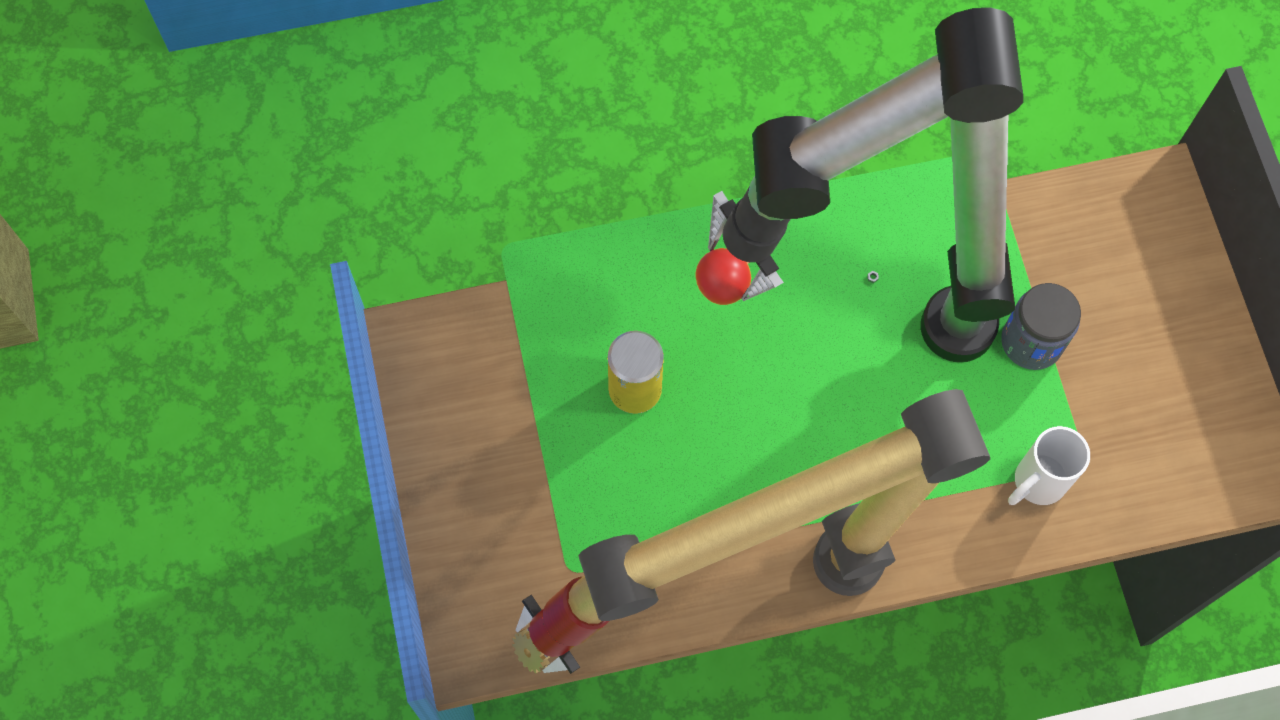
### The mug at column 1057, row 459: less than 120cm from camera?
No

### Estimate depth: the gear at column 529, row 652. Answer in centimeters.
Approximately 198cm.

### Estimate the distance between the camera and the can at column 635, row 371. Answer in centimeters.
Estimated at 205cm.

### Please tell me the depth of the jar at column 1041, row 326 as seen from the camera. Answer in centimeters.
Close to 209cm.

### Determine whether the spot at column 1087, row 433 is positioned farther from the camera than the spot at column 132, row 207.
No

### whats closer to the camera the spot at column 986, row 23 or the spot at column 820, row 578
Looks like the spot at column 986, row 23.

